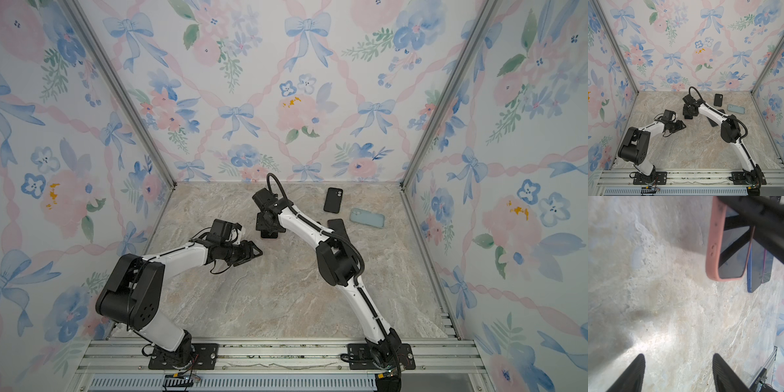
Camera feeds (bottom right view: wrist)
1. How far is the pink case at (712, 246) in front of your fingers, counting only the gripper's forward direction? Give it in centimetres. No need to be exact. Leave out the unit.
3
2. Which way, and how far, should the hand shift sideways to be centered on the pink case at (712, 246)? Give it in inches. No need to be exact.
right 1
